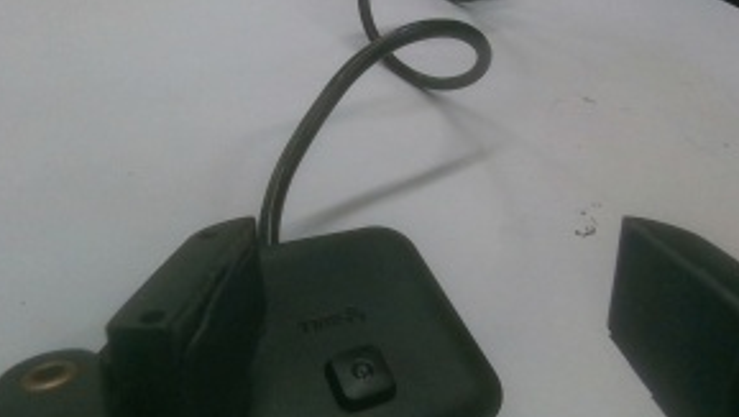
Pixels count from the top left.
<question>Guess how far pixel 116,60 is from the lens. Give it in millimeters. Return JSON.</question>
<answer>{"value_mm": 293}</answer>
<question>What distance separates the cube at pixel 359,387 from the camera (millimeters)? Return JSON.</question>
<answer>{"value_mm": 110}</answer>
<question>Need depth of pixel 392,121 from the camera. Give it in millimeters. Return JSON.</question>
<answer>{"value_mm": 294}</answer>
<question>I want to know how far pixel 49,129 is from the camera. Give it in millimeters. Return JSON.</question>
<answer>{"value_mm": 247}</answer>
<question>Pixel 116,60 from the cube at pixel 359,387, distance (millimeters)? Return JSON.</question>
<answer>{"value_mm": 251}</answer>
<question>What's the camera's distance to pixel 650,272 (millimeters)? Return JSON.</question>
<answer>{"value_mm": 85}</answer>
